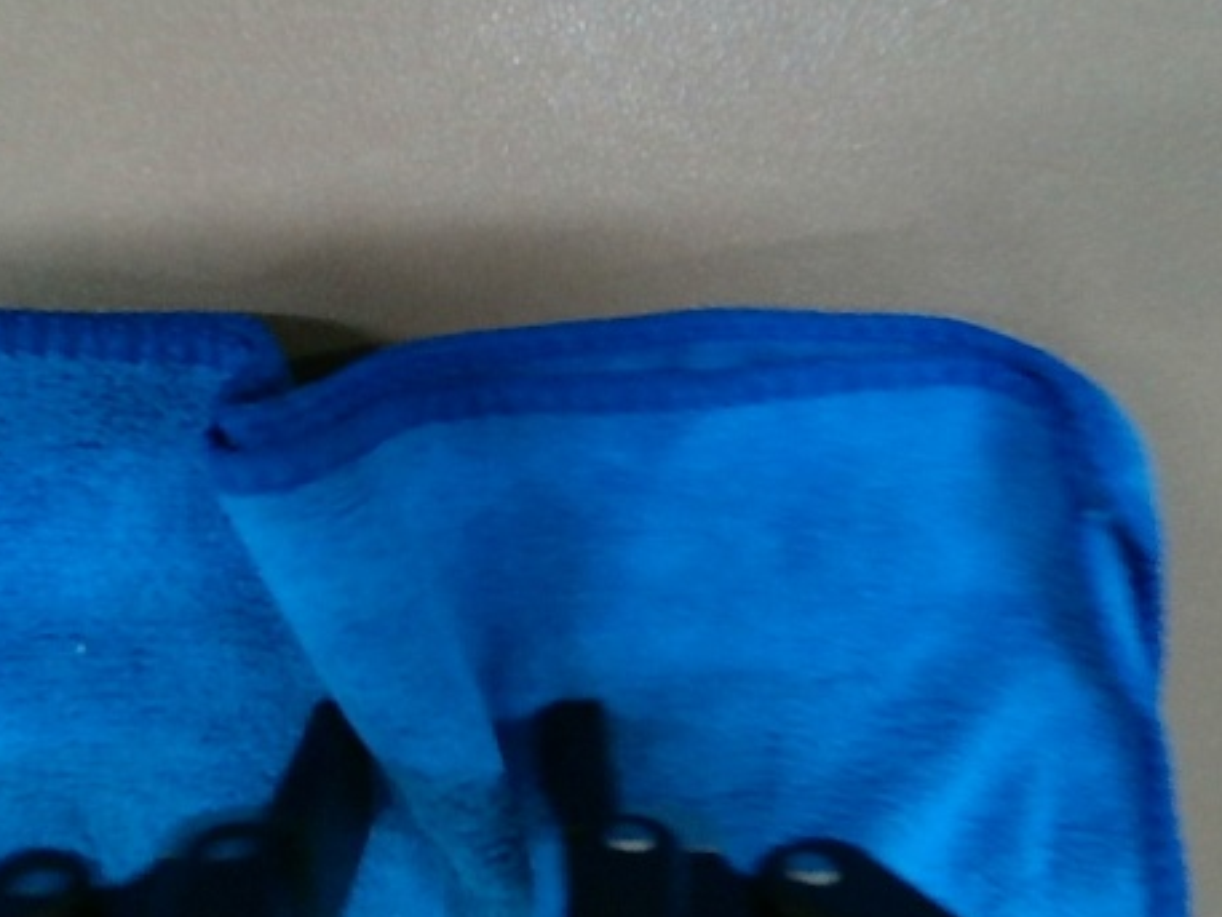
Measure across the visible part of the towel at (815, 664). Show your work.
Actual span ≈ 12.3 cm
Edges: (311, 664), (1161, 664)
Span in pixels = 1161 - 311 = 850 px
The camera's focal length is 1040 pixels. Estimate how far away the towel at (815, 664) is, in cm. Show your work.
Depth = focal length * actual span / span in pixels = 1040 * 12.3 / 850 = 15.0 cm
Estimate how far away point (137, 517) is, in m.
0.144
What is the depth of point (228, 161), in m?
0.137
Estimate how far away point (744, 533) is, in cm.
14.6
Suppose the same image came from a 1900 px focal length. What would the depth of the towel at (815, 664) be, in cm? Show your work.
Depth = focal length * actual span / span in pixels = 1900 * 12.3 / 850 = 27.5 cm
